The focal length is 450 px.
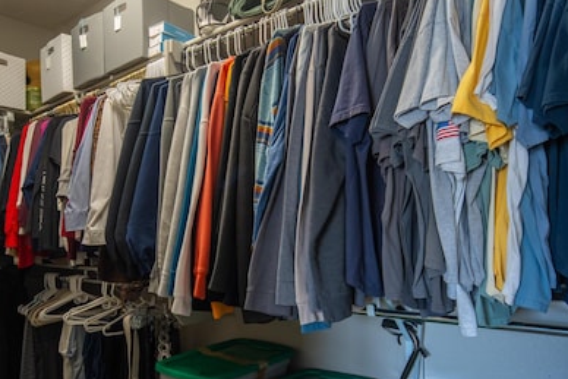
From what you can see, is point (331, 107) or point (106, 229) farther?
point (106, 229)

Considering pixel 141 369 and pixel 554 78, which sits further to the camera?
pixel 141 369

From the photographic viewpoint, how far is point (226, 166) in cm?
133

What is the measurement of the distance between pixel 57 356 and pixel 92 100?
1.59 m

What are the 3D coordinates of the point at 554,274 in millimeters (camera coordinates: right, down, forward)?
(514, 165, 887)

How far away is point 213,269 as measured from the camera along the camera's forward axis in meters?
1.25

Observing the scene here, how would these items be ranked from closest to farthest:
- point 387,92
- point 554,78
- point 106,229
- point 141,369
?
point 554,78, point 387,92, point 106,229, point 141,369

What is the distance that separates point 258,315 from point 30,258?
181cm

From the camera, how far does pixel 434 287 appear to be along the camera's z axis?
99 centimetres

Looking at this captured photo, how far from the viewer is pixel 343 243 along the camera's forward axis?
1097 mm

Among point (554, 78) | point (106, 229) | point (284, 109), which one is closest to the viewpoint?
point (554, 78)

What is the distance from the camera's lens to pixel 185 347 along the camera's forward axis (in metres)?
2.37

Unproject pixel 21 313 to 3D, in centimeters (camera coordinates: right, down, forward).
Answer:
(-161, 76, 263)

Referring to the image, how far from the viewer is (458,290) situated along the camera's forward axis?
0.95 m

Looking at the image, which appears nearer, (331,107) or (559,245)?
(559,245)

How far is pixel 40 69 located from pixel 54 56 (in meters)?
0.51

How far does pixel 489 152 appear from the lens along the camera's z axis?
0.97 m

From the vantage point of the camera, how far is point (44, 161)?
2.20 metres

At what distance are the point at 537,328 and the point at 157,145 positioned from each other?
127 cm

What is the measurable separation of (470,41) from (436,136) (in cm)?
22

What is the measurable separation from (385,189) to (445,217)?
16cm

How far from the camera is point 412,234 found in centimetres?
102

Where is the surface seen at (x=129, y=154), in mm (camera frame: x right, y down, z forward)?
(-550, -121, 1593)
